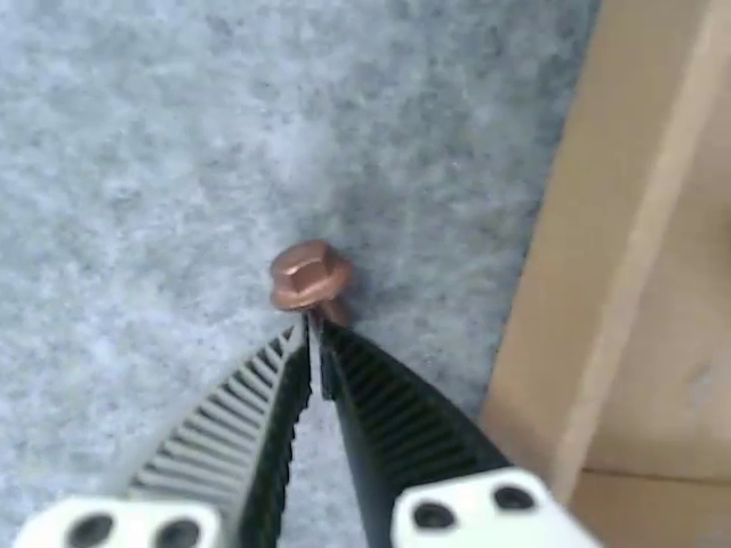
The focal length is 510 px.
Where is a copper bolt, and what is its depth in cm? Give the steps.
Position in the image: (311, 276)
Opposite edges: (308, 309), (313, 240)
Apparent size = √((313 − 308)² + (309 − 240)²) = 69 px
True size ≈ 1.5 cm
Depth = focal length × true size ÷ apparent size = 510 × 1.5 ÷ 69 = 11.1 cm
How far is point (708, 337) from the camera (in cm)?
14.1
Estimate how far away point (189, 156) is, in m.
0.12
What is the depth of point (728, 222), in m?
0.13
